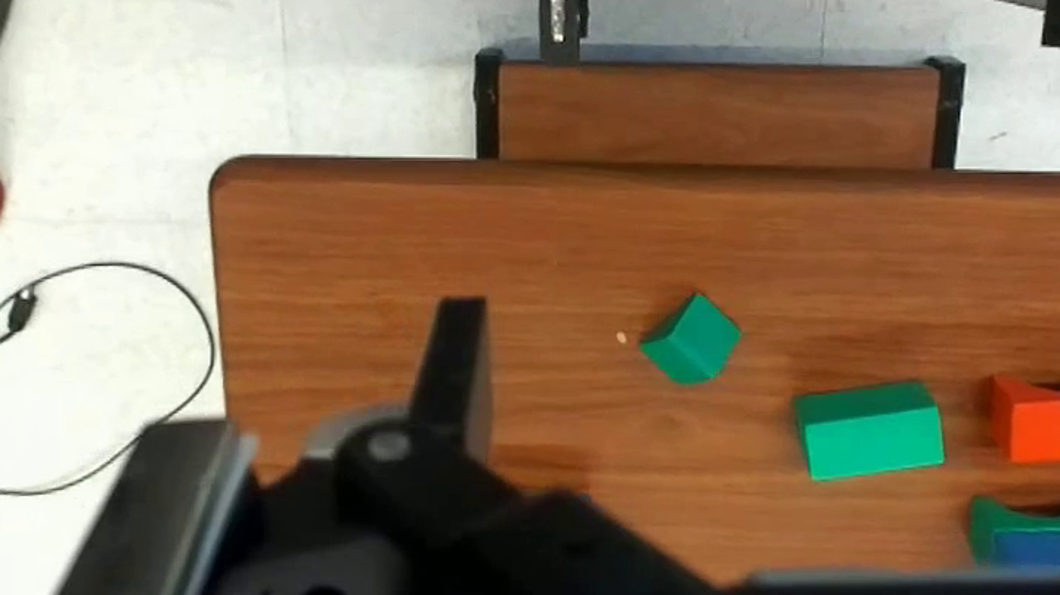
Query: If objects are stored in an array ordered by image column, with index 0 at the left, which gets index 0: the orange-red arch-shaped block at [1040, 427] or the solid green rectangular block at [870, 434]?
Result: the solid green rectangular block
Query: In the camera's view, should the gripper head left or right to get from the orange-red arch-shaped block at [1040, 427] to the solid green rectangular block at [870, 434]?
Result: left
